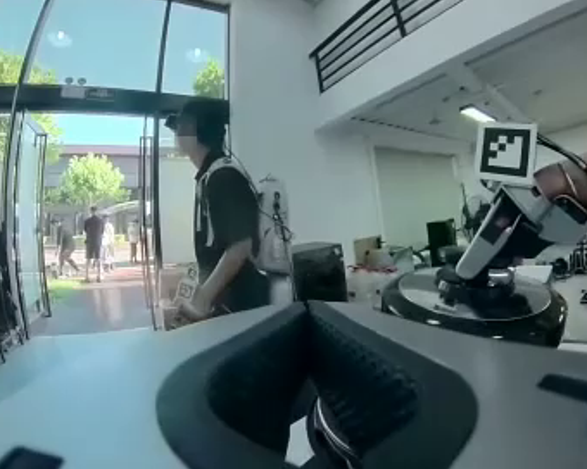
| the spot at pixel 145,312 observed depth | 3.3 metres. |
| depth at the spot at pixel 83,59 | 2.5 metres. |
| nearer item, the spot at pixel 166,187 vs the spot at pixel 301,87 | The spot at pixel 166,187. |
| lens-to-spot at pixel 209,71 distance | 3.4 metres. |
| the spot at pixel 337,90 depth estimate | 3.3 metres. |
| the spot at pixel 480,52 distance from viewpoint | 1.8 metres. |
